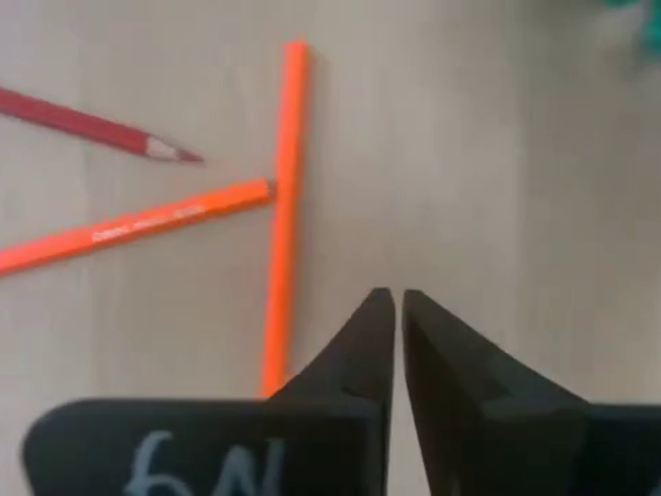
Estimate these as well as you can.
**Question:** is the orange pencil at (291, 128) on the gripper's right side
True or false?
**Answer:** false

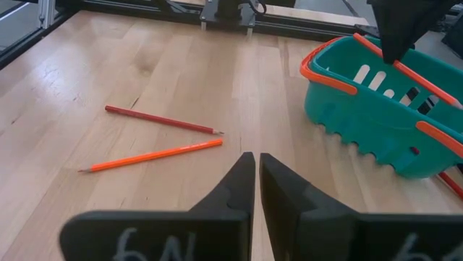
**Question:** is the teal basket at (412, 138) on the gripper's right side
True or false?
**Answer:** true

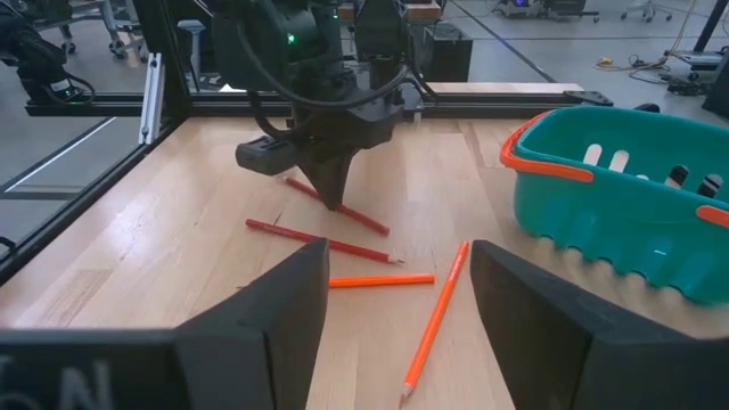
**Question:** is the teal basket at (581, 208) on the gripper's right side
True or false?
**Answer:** true

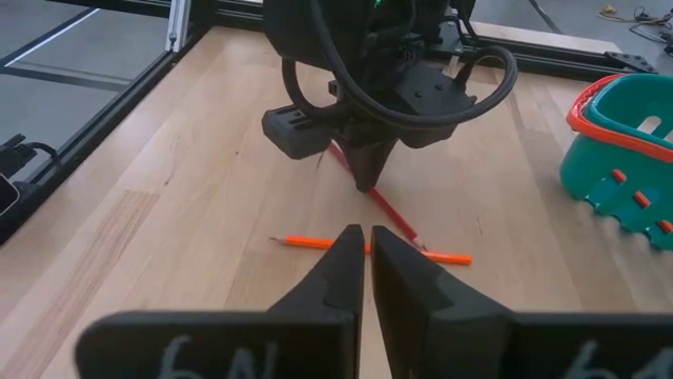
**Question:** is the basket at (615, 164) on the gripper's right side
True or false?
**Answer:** true

